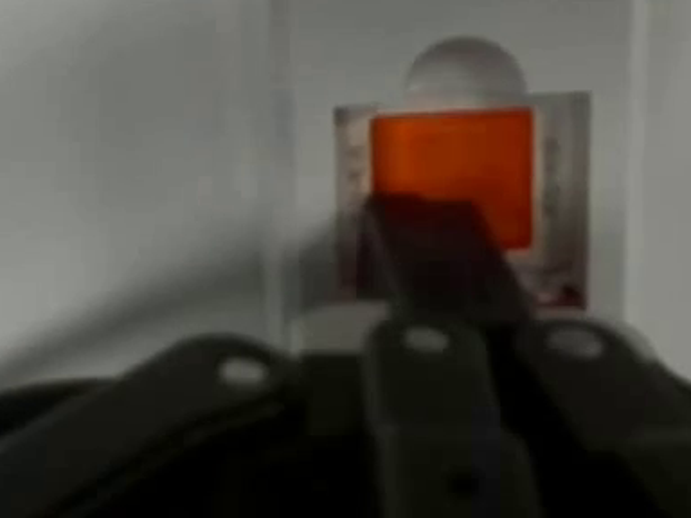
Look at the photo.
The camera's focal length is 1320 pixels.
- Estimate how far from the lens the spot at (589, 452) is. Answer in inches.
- 4.5 inches
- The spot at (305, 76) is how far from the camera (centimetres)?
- 18.3 centimetres
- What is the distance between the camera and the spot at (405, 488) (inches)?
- 3.9 inches
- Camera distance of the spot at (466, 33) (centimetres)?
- 18.5 centimetres
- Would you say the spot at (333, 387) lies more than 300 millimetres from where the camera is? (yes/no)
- no
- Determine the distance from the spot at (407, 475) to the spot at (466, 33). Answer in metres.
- 0.097 metres
